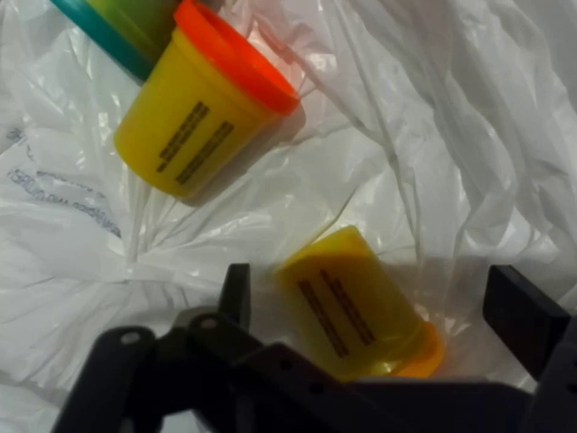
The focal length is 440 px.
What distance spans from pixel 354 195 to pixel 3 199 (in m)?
0.15

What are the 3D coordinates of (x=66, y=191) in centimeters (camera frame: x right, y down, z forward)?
(-9.5, -1.1, 18.8)

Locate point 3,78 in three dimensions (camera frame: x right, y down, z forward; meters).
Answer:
(-0.116, -0.056, 0.180)

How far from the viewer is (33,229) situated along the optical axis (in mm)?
192

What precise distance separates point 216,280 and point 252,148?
0.198 ft

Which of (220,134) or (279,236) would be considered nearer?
(220,134)

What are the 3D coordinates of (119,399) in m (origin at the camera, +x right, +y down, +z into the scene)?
(-0.034, 0.036, 0.087)

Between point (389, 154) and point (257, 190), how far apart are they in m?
0.06

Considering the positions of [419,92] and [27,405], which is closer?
[419,92]

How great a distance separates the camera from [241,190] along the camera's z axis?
7.36 inches

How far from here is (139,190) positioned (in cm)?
18.5

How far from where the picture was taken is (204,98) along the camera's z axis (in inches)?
5.56

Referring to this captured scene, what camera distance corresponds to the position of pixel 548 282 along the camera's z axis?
17.5 centimetres

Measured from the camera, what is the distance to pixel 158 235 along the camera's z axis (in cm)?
18.9

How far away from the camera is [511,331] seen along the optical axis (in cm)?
14.2

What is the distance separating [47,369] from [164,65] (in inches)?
6.02

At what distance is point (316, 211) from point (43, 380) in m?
0.15

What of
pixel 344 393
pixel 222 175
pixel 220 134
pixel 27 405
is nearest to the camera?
pixel 344 393

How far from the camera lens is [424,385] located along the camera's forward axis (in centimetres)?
9.5

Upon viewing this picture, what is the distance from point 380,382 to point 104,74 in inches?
6.27

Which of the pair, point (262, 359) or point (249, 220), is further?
point (249, 220)

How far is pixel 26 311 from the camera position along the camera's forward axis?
20.3 centimetres

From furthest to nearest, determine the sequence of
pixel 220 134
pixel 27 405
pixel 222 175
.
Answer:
pixel 27 405, pixel 222 175, pixel 220 134
